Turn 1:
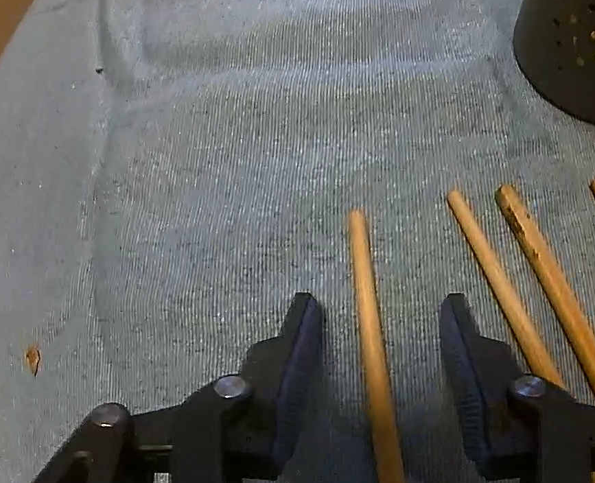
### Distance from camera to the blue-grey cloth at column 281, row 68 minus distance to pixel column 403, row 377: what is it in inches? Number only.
1.8

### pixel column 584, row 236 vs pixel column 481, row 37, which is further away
pixel column 481, row 37

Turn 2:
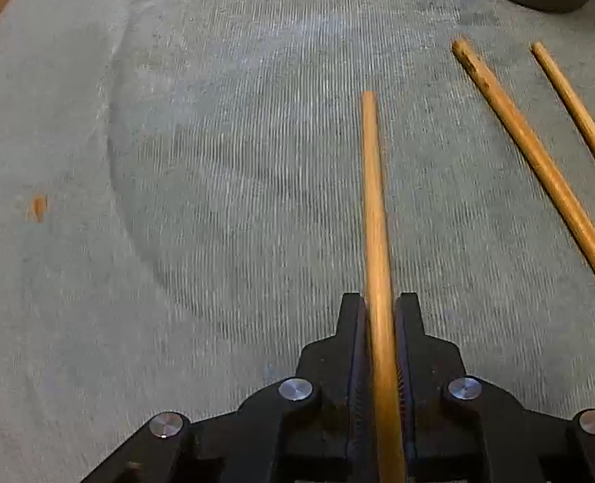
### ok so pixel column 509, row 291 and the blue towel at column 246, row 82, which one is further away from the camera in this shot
blue towel at column 246, row 82

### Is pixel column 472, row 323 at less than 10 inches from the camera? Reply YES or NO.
YES.

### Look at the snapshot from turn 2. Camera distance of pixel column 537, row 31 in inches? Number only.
6.0

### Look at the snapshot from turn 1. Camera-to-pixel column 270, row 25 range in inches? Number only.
6.9

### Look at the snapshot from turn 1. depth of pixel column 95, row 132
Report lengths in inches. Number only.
6.7

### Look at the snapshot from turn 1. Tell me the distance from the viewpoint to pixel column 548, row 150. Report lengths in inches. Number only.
5.2

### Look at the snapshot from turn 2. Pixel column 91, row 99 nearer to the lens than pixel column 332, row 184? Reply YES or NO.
NO.

